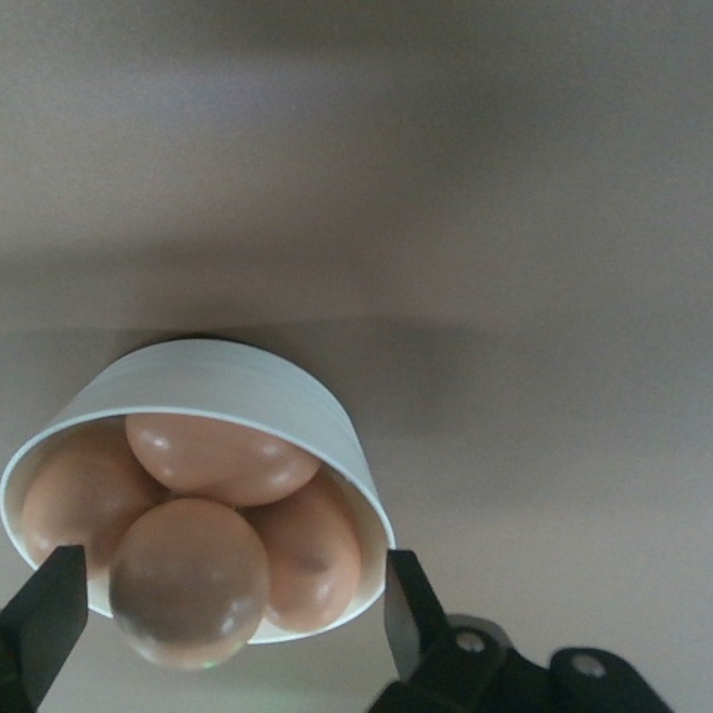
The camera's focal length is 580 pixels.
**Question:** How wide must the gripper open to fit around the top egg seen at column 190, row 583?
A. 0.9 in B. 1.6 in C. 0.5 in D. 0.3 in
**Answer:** B

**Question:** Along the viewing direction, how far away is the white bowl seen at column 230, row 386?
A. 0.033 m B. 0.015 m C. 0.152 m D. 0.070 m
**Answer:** C

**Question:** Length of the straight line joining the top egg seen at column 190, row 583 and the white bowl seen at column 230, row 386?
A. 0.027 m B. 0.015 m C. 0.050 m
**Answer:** C

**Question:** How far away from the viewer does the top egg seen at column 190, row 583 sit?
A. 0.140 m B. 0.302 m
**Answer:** A

